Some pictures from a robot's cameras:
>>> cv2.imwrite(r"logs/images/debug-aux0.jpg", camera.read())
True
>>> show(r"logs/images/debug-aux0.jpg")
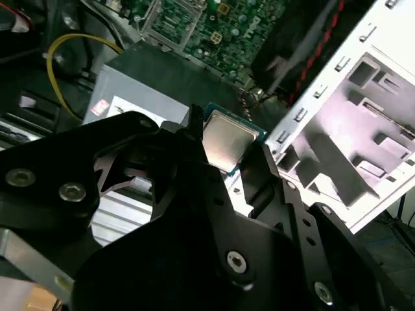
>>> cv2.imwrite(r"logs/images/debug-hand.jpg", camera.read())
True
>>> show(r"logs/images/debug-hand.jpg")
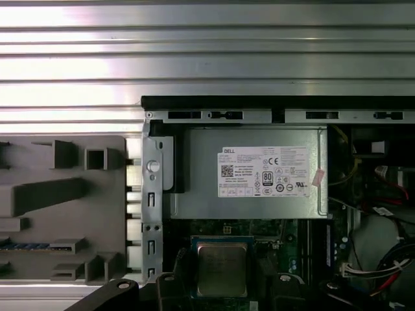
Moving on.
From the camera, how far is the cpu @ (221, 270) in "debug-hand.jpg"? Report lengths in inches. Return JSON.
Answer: {"estimate_in": 6.0}
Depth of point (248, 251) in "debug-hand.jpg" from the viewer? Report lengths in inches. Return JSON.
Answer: {"estimate_in": 6.1}
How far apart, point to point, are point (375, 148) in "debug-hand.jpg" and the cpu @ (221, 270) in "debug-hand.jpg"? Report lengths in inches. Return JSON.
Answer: {"estimate_in": 6.8}
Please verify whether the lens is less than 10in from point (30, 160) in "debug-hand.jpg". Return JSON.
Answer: {"estimate": false}
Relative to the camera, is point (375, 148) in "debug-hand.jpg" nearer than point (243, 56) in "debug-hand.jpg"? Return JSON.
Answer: {"estimate": true}
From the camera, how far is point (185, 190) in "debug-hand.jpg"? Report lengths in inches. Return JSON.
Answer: {"estimate_in": 8.5}
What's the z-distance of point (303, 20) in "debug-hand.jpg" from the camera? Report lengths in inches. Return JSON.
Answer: {"estimate_in": 14.8}
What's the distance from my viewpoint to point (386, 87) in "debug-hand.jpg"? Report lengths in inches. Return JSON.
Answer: {"estimate_in": 14.7}
